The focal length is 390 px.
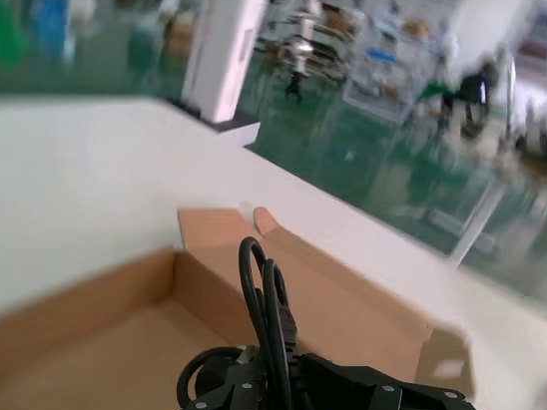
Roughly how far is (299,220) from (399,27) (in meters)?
5.632

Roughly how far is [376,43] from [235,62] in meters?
4.081

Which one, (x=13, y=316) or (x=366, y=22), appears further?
(x=366, y=22)

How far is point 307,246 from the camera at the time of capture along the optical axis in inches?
20.90

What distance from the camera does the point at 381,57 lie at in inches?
217.09

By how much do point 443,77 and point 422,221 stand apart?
3279 mm

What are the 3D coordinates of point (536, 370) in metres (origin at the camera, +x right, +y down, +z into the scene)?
(0.304, 0.192, 0.443)

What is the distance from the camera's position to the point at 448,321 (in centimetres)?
47.9

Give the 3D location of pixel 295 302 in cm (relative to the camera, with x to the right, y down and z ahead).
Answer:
(2.2, 9.5, 37.8)

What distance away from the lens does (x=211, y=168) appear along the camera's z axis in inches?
26.50

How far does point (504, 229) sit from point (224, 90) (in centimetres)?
254.1

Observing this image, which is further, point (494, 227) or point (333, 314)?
point (494, 227)

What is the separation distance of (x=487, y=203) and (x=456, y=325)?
1.439m

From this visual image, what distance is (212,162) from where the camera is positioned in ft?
2.281

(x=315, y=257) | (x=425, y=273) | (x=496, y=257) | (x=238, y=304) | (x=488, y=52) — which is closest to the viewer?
(x=238, y=304)

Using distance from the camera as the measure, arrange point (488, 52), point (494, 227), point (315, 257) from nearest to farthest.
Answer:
point (315, 257) < point (494, 227) < point (488, 52)

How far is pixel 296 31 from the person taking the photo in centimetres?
250.4

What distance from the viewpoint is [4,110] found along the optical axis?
62.1cm

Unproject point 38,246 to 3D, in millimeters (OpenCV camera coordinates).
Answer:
(-236, 42, 387)

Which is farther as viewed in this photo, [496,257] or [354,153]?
[354,153]

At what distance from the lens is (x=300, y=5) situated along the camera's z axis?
8.060ft

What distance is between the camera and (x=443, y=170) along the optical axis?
4.194m

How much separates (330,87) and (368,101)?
1.966ft
